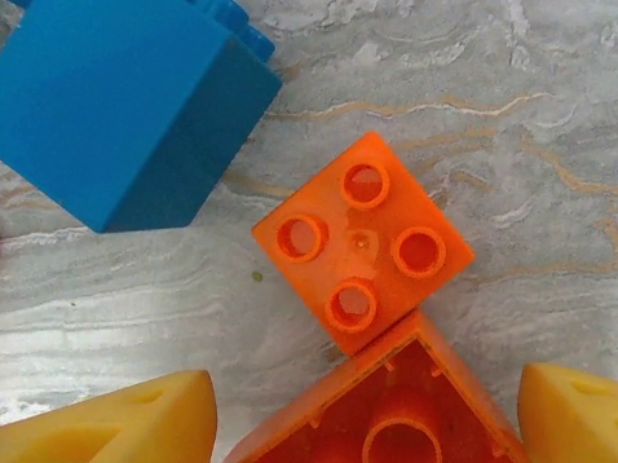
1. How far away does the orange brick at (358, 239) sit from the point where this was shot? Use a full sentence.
The distance between the camera and the orange brick at (358, 239) comes out to 95 mm.
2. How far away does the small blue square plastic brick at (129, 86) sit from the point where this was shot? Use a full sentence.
The distance between the camera and the small blue square plastic brick at (129, 86) comes out to 79 mm.
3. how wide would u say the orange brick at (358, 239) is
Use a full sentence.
The breadth of the orange brick at (358, 239) is about 31 mm.
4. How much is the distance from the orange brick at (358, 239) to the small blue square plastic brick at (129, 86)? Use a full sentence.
Measured point to point, the orange brick at (358, 239) and the small blue square plastic brick at (129, 86) are 47 mm apart.
